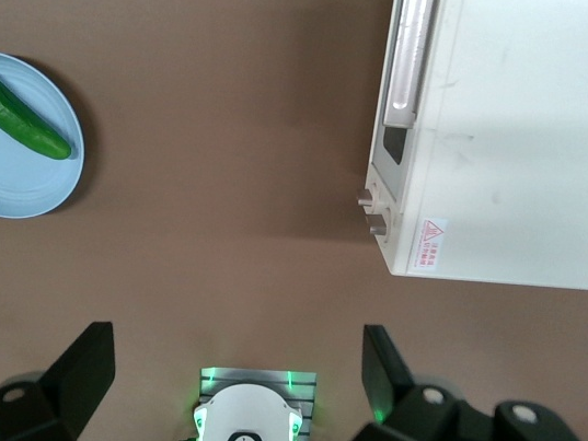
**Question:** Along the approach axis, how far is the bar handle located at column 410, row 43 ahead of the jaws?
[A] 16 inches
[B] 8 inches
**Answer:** B

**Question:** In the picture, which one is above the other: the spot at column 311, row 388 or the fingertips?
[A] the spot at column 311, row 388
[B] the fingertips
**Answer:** B

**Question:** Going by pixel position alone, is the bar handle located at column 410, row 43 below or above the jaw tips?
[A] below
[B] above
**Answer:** B

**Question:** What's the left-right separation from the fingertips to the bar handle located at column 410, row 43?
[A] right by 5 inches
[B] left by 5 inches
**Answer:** A

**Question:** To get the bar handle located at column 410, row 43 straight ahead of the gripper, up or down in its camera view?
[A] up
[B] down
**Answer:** A

